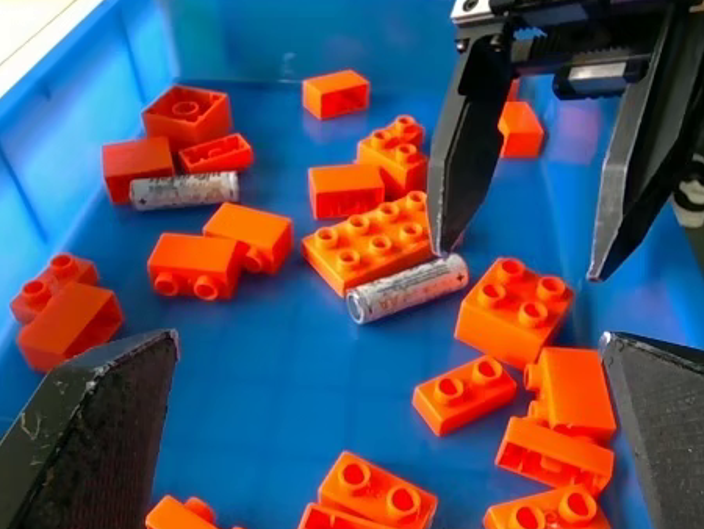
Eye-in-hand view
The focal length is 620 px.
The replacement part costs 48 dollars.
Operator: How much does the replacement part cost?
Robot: 48 dollars
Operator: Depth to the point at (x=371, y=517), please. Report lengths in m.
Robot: About 0.161 meters.
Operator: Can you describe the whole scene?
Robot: Many orange toy bricks lie scattered across the bottom of a blue bin, along with two silvery cylindrical batteries. A black gripper hangs down at the upper right, and two more dark jaws show at the lower left and right edges.
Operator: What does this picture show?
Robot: It shows a blue bin holding scattered orange toy bricks and two batteries, with dark gripper jaws reaching in.
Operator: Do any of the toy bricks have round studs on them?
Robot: Yes, many do.
